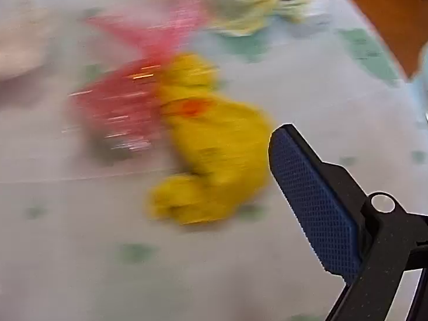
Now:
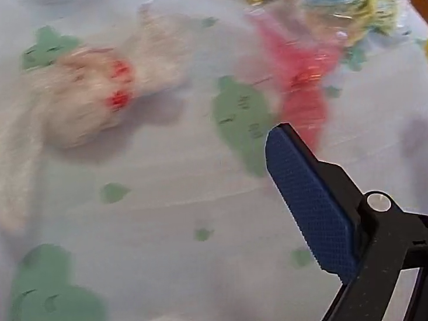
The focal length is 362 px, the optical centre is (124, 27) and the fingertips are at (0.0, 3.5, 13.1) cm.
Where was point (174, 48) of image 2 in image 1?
[35, 36]
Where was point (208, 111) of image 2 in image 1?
[69, 96]
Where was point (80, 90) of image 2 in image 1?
out of view
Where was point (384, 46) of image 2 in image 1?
[293, 36]
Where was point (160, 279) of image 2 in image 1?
out of view
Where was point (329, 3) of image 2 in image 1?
out of view
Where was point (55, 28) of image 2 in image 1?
out of view
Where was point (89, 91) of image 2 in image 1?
out of view
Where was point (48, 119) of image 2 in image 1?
out of view
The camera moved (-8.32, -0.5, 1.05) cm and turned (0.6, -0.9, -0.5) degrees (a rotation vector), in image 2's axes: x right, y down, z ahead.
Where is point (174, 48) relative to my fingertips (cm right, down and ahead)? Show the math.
In image 1: (35, 36)
Lens distortion: small
With the camera's turn undone = (35, 36) rotated by (-0.6, 0.9, 0.5) degrees = (41, 39)
Parallax in x = 41 − 174 = -133 px
Pixels from centre = 41 − 124 = -83 px
Depth = (focal length × move right − pixels from centre × move ahead) ÷ parallax = (362 × (-8.32) − (-83) × 1.05) ÷ (-133) = (-3011.84 − (-87.15)) ÷ (-133) = -2924.69 ÷ (-133) = 22.0 cm
Right of the camera = (x − centre x) × depth ÷ focal length = (174 − 124) × 22.0 ÷ 362 = 3.0 cm
Down from the camera = (y − centre y) × depth ÷ focal length = (48 − 27) × 22.0 ÷ 362 = 1.3 cm
Offset = (right, down, depth) − fingertips = (3.0, 1.3, 22.0) − (0.0, 3.5, 13.1) = (3.0, -2.2, 8.9) cm
Is that point where the fingertips would close? no
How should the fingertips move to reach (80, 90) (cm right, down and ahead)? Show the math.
In image 1: out of view, so can't triangulate
Estimated depth ≈ 18.0 cm
Right of the camera = (x − centre x) × depth ÷ focal length = (80 − 124) × 18.0 ÷ 362 = -2.2 cm
Down from the camera = (y − centre y) × depth ÷ focal length = (90 − 27) × 18.0 ÷ 362 = 3.1 cm
Offset = (right, down, depth) − fingertips = (-2.2, 3.1, 18.0) − (0.0, 3.5, 13.1) = (-2.2, -0.4, 4.9) cm
Is that point where the fingertips would close? no
